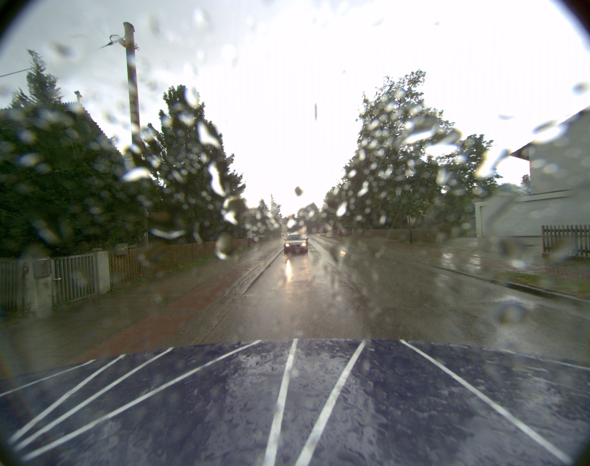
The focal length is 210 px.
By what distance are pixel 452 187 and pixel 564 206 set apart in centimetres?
875

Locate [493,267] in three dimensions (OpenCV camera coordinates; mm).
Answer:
(7085, 1140, 7452)

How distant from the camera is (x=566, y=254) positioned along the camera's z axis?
6854 millimetres

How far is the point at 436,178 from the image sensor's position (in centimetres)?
1773

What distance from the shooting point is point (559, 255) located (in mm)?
7046

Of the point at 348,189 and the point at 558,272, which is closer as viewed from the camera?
the point at 558,272

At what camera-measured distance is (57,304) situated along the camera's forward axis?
4.37 m

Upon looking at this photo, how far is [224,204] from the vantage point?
13.5 m

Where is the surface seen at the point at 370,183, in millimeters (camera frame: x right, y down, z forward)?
(7556, -5183, 20979)

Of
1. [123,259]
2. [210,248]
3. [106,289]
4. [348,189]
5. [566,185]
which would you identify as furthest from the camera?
[348,189]

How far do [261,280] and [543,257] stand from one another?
10.7m

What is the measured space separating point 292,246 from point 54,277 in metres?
11.1

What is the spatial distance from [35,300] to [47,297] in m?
0.24

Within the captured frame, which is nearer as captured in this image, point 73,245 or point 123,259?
point 73,245

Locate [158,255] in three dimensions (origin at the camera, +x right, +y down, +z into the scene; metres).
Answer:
(-4.94, 0.74, 7.44)

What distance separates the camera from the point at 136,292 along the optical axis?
6021 millimetres

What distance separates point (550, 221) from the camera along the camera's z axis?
12.2 meters

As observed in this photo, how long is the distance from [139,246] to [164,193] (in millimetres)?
4915

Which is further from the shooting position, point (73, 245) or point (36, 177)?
point (73, 245)

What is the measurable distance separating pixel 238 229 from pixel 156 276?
1128 centimetres

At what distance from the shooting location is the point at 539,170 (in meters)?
16.4

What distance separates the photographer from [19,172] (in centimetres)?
410

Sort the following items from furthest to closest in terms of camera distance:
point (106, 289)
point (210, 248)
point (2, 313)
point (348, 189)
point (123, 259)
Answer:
1. point (348, 189)
2. point (210, 248)
3. point (123, 259)
4. point (106, 289)
5. point (2, 313)
